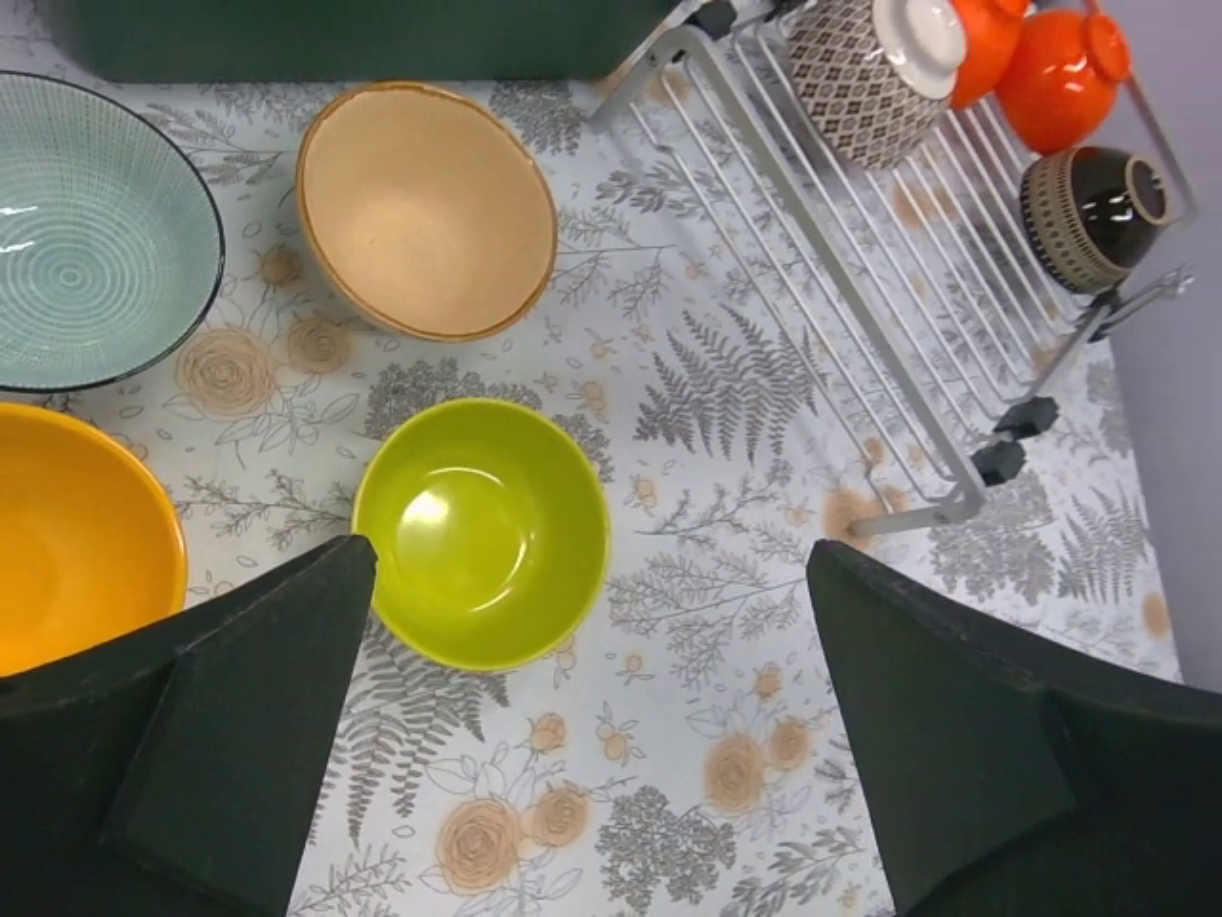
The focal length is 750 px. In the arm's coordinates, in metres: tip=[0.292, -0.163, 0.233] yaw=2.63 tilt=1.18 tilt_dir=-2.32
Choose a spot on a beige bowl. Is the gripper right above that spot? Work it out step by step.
Beige bowl: at (426, 205)
Where the gripper would land: (353, 606)
Error right in the image ≈ 0.013 m
Error up in the image ≈ 0.189 m
Image right, in the arm's axes = (cos(yaw), sin(yaw)) = (cos(2.63), sin(2.63)) = (-0.872, 0.490)
Image up, in the arm's axes = (-sin(yaw), cos(yaw)) = (-0.490, -0.872)
Move = error right × image right + error up × image up = 0.013 × (-0.872, 0.490) + 0.189 × (-0.490, -0.872) = (-0.104, -0.158) m
Target = tip + move = (0.292, -0.163) + (-0.104, -0.158) = (0.188, -0.321) m
Distance to move = √((-0.104)² + (-0.158)²) = 0.189 m
Lined up (within 0.02 m)? 0.189 ≥ 0.02, so no
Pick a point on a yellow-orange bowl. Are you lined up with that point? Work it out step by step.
Yellow-orange bowl: at (90, 533)
Where the gripper would land: (353, 606)
Error right in the image ≈ -0.099 m
Error up in the image ≈ 0.019 m
Image right, in the arm's axes = (cos(yaw), sin(yaw)) = (cos(2.63), sin(2.63)) = (-0.872, 0.490)
Image up, in the arm's axes = (-sin(yaw), cos(yaw)) = (-0.490, -0.872)
Move = error right × image right + error up × image up = -0.099 × (-0.872, 0.490) + 0.019 × (-0.490, -0.872) = (0.077, -0.065) m
Target = tip + move = (0.292, -0.163) + (0.077, -0.065) = (0.369, -0.228) m
Distance to move = √(0.077² + (-0.065)²) = 0.101 m
Lined up (within 0.02 m)? 0.101 ≥ 0.02, so no
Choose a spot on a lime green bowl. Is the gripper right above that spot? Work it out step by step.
Lime green bowl: at (482, 507)
Where the gripper would land: (353, 606)
Error right in the image ≈ 0.053 m
Error up in the image ≈ 0.047 m
Image right, in the arm's axes = (cos(yaw), sin(yaw)) = (cos(2.63), sin(2.63)) = (-0.872, 0.490)
Image up, in the arm's axes = (-sin(yaw), cos(yaw)) = (-0.490, -0.872)
Move = error right × image right + error up × image up = 0.053 × (-0.872, 0.490) + 0.047 × (-0.490, -0.872) = (-0.069, -0.015) m
Target = tip + move = (0.292, -0.163) + (-0.069, -0.015) = (0.223, -0.178) m
Distance to move = √((-0.069)² + (-0.015)²) = 0.071 m
Lined up (within 0.02 m)? 0.071 ≥ 0.02, so no
